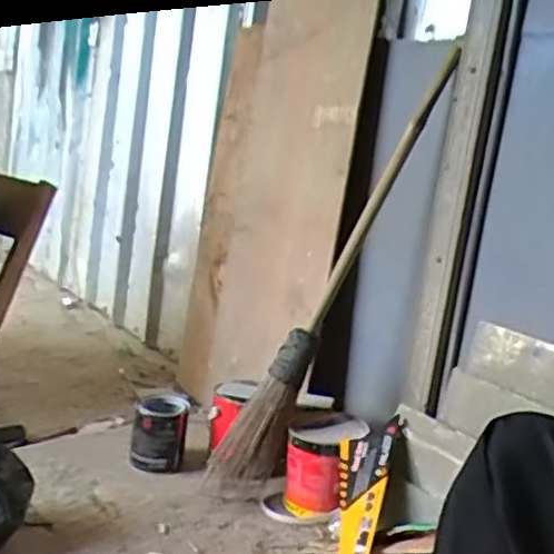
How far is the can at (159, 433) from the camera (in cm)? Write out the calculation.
Edges: (159, 393), (159, 473)
Physical span ~ 16.3 cm
Span in pixels = 473 - 393 = 80 px
Focal length ~ 710 px
Depth = focal length * physical span / span in pixels = 710 * 16.3 / 80 = 144.7 cm
